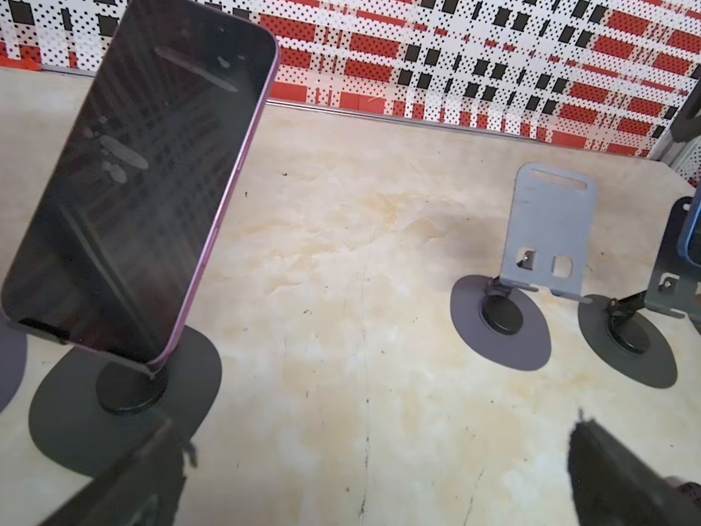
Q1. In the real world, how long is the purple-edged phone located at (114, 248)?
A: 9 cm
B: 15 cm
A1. B: 15 cm

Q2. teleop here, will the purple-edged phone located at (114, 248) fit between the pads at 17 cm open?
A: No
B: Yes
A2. B: Yes

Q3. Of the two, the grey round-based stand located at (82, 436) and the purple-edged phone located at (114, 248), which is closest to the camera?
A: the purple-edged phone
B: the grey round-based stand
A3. A: the purple-edged phone

